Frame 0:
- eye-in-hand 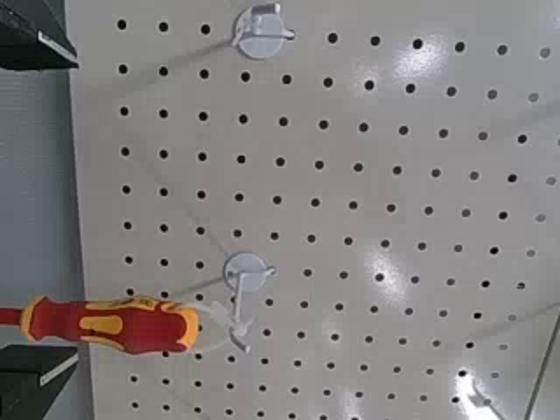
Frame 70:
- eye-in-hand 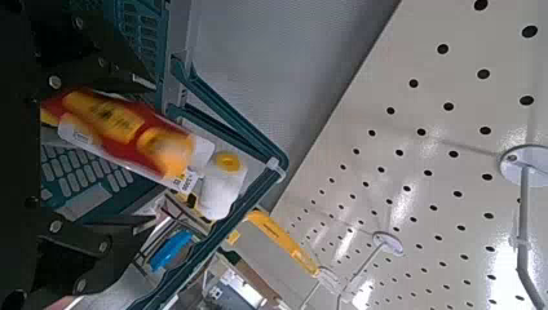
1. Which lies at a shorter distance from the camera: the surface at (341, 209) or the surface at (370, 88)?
The surface at (370, 88)
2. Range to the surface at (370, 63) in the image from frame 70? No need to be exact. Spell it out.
Twenty-one centimetres
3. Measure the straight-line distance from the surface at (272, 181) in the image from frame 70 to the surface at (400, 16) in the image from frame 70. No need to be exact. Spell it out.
Fourteen centimetres
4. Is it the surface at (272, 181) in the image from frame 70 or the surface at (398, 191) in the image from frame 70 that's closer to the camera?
The surface at (272, 181) in the image from frame 70
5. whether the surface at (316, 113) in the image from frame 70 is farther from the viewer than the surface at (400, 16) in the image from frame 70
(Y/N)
Y
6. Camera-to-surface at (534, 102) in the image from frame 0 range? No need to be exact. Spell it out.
Twenty-eight centimetres
